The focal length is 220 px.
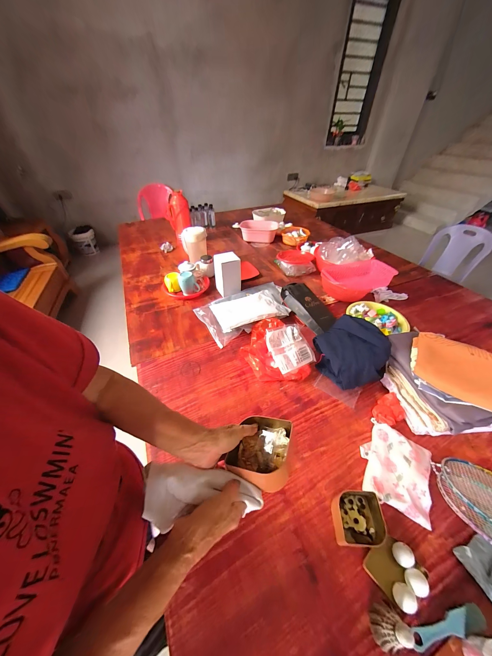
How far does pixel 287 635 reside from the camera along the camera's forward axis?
0.422m

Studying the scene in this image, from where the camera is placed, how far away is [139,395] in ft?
1.133

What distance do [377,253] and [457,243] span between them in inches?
25.85

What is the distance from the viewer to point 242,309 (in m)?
1.051

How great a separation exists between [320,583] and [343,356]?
0.572 m

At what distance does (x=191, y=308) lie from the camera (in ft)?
3.734

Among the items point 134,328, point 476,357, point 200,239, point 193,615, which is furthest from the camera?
point 200,239

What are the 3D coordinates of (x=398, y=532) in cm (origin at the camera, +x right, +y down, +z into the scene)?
(35.7, 47.9, 52.1)

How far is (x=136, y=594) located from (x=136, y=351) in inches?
30.64

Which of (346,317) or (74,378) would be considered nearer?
(74,378)

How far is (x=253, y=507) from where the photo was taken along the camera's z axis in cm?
35.0

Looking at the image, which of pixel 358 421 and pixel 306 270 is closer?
pixel 358 421

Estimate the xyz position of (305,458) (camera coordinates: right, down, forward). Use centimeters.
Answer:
(17.1, 37.6, 63.8)

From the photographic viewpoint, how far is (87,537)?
0.781 ft

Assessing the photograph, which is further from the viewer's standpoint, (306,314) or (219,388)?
(306,314)

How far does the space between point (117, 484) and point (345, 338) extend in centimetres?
76.2

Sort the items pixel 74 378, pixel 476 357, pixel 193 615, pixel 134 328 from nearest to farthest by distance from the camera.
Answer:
pixel 74 378 < pixel 193 615 < pixel 476 357 < pixel 134 328

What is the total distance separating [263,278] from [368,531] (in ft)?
3.781

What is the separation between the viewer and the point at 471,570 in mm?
471

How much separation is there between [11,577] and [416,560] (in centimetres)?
71.0

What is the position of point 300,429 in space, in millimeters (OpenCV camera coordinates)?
(173, 318, 696)

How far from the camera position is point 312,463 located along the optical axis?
0.631m

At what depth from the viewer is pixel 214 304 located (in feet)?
3.629
